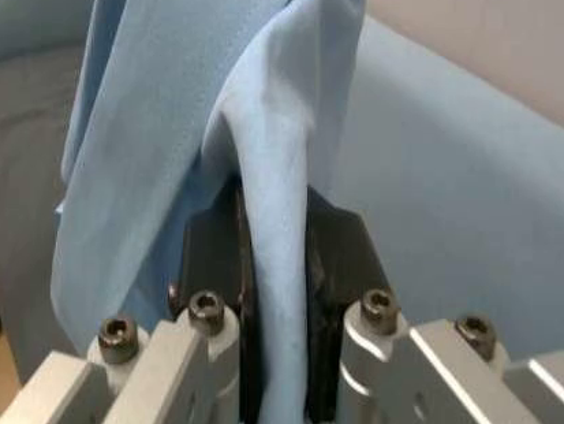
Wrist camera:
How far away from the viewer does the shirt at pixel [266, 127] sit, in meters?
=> 0.10
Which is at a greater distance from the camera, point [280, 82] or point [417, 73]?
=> point [417, 73]
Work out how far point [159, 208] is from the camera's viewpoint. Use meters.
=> 0.12
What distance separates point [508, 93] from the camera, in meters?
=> 0.76
